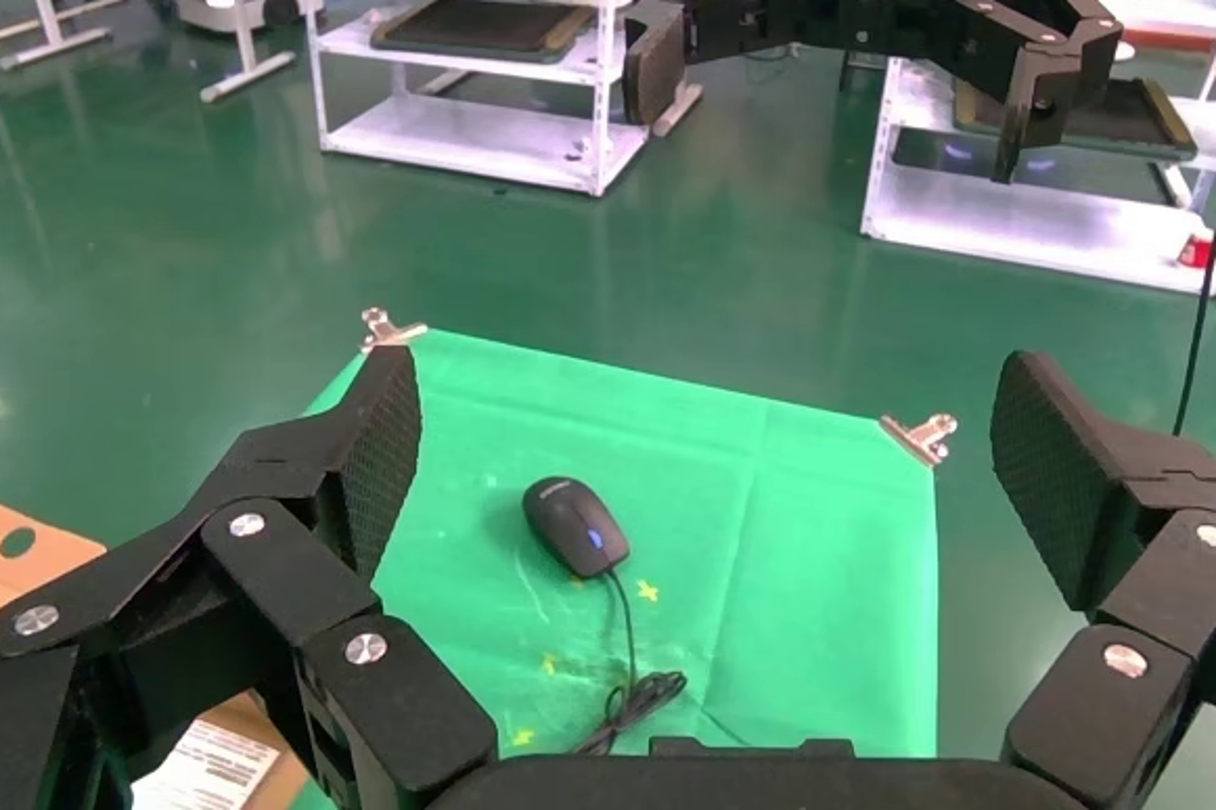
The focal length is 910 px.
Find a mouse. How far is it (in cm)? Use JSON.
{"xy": [572, 520], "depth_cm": 71.3}
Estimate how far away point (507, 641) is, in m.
0.649
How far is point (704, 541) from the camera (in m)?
0.743
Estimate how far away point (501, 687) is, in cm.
61.8
